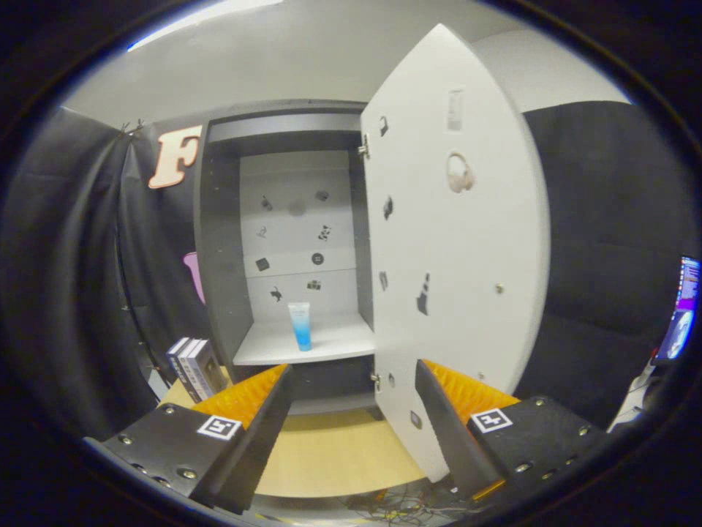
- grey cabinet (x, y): (213,277)
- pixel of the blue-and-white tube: (300,326)
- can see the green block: No.
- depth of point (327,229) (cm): 76.1
